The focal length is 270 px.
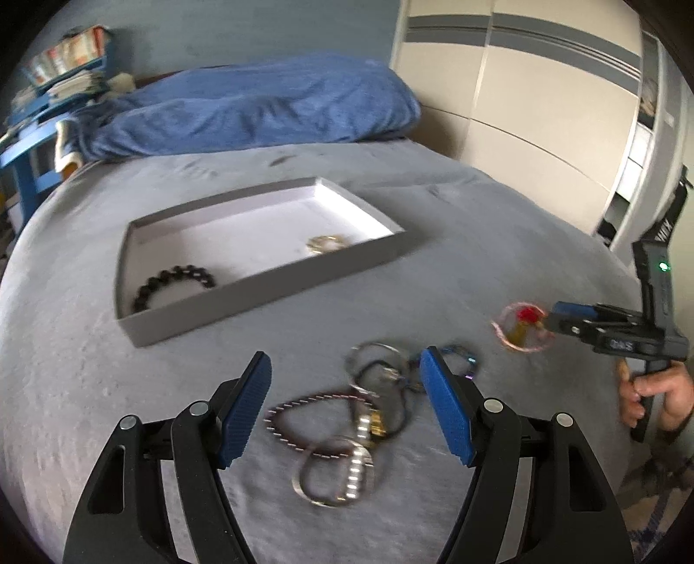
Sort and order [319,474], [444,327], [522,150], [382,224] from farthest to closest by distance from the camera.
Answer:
[522,150]
[382,224]
[444,327]
[319,474]

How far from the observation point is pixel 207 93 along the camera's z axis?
28.23 inches

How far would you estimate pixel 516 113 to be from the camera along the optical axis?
92.9 centimetres

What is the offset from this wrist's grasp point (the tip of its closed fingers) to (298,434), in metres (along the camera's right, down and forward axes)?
(-0.031, 0.059, 0.019)

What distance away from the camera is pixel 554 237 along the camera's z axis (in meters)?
0.46

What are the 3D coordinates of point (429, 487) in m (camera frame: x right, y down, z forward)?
(0.051, 0.125, 0.126)

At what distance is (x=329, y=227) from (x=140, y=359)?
266 mm

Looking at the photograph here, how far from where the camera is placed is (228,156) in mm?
617

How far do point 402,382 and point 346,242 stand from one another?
18.4 cm

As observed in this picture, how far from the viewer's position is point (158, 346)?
0.578 feet

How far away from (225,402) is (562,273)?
50.0 centimetres

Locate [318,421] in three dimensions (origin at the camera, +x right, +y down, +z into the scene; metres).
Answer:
(-0.019, 0.088, 0.159)

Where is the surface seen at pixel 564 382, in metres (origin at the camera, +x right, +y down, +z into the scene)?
(0.219, 0.096, 0.189)

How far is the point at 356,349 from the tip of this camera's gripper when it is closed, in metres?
0.08

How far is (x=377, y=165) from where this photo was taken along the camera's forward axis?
24.83 inches

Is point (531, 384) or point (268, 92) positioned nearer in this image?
point (531, 384)

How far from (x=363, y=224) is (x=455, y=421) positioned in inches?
11.67

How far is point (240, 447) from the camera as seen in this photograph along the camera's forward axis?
0.228 feet

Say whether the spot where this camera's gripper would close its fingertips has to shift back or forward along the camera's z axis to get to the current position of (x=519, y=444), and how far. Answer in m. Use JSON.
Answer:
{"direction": "back", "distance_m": 0.079}

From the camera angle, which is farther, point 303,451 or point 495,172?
point 495,172

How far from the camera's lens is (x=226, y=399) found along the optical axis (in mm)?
76

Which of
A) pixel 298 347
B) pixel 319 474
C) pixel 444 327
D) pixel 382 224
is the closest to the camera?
pixel 319 474

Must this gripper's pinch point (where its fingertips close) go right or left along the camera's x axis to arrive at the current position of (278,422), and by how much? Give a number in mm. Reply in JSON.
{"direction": "left", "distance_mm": 44}

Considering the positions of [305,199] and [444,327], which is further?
[305,199]

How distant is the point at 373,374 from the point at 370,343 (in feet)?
0.09

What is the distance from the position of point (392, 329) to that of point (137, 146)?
0.93 meters

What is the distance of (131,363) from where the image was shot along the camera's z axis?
0.518ft
